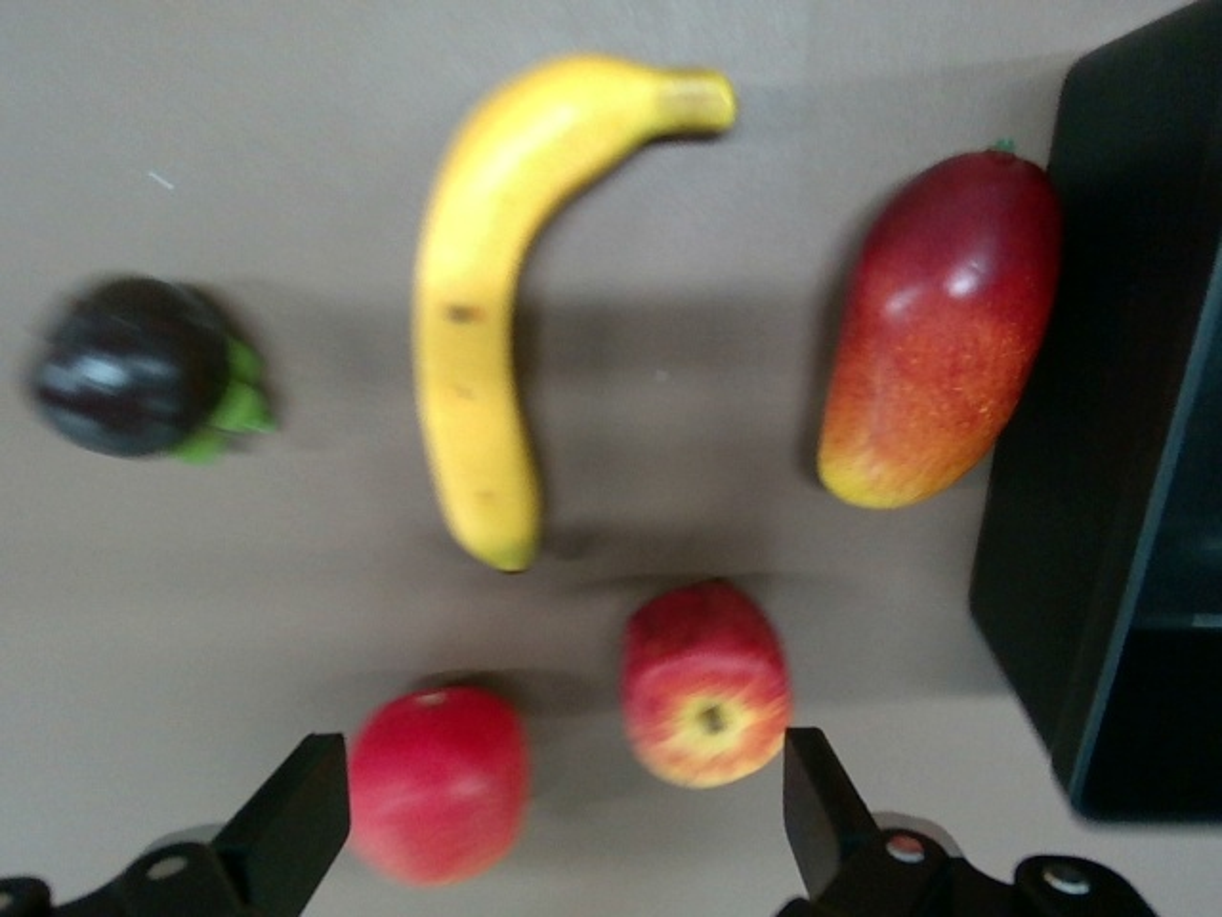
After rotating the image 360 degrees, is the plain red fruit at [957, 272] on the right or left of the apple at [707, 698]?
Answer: Right.
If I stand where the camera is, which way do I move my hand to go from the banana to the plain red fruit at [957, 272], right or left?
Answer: Right.
